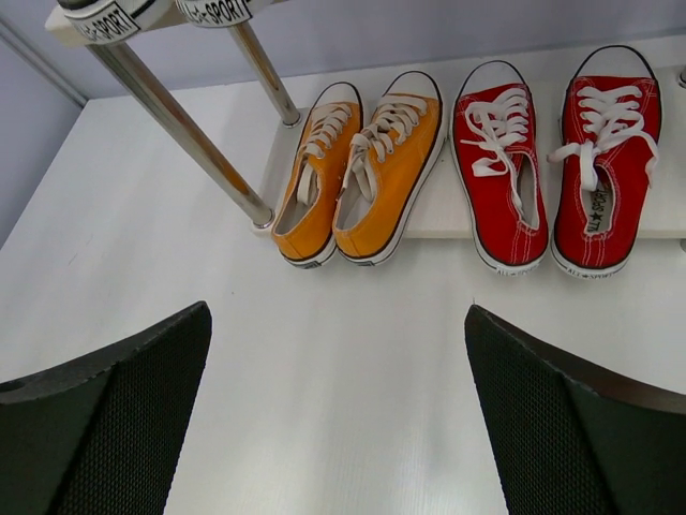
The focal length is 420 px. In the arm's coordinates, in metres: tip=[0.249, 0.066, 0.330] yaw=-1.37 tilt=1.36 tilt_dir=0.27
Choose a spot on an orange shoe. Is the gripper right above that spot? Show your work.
Orange shoe: pixel (301, 233)
Where the gripper would land: (444, 415)
Offset right in the image ~ -0.105 m
Offset up in the image ~ 0.156 m
Image right, in the arm's axes = (cos(yaw), sin(yaw)) = (cos(-1.37), sin(-1.37)) = (0.199, -0.980)
Image up, in the arm's axes = (-sin(yaw), cos(yaw)) = (0.980, 0.199)
Move = offset right * image right + offset up * image up = -0.105 * (0.199, -0.980) + 0.156 * (0.980, 0.199) = (0.132, 0.134) m
New position = tip + move = (0.249, 0.066) + (0.132, 0.134) = (0.381, 0.200) m
Length of the move = sqrt(0.132**2 + 0.134**2) = 0.188 m
Lined up (within 0.02 m)? 0.188 >= 0.02, so no
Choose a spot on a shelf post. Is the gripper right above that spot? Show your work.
Shelf post: pixel (120, 59)
Where the gripper would land: (444, 415)
Offset right in the image ~ -0.173 m
Offset up in the image ~ 0.214 m
Image right, in the arm's axes = (cos(yaw), sin(yaw)) = (cos(-1.37), sin(-1.37)) = (0.199, -0.980)
Image up, in the arm's axes = (-sin(yaw), cos(yaw)) = (0.980, 0.199)
Move = offset right * image right + offset up * image up = -0.173 * (0.199, -0.980) + 0.214 * (0.980, 0.199) = (0.175, 0.212) m
New position = tip + move = (0.249, 0.066) + (0.175, 0.212) = (0.424, 0.278) m
Length of the move = sqrt(0.175**2 + 0.212**2) = 0.275 m
Lined up (within 0.02 m)? 0.275 >= 0.02, so no
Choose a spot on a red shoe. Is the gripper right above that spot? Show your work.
Red shoe: pixel (613, 107)
Where the gripper would land: (444, 415)
Offset right in the image ~ 0.191 m
Offset up in the image ~ 0.242 m
Image right, in the arm's axes = (cos(yaw), sin(yaw)) = (cos(-1.37), sin(-1.37)) = (0.199, -0.980)
Image up, in the arm's axes = (-sin(yaw), cos(yaw)) = (0.980, 0.199)
Move = offset right * image right + offset up * image up = 0.191 * (0.199, -0.980) + 0.242 * (0.980, 0.199) = (0.275, -0.139) m
New position = tip + move = (0.249, 0.066) + (0.275, -0.139) = (0.524, -0.073) m
Length of the move = sqrt(0.275**2 + (-0.139)**2) = 0.308 m
Lined up (within 0.02 m)? 0.308 >= 0.02, so no
